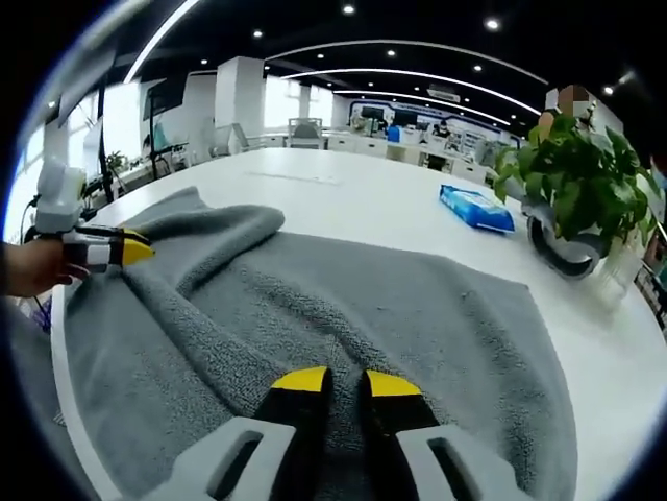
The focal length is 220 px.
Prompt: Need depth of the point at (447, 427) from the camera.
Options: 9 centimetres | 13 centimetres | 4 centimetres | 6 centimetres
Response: 6 centimetres

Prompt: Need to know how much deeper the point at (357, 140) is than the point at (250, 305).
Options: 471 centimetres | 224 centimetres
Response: 224 centimetres

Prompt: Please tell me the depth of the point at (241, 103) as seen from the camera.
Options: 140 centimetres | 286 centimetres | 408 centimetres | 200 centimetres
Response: 286 centimetres

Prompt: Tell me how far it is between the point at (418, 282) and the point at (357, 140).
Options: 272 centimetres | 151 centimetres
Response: 272 centimetres

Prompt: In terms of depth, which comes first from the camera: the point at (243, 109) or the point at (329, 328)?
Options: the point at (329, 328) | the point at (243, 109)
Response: the point at (329, 328)

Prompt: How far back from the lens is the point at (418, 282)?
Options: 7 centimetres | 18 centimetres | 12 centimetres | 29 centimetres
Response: 18 centimetres

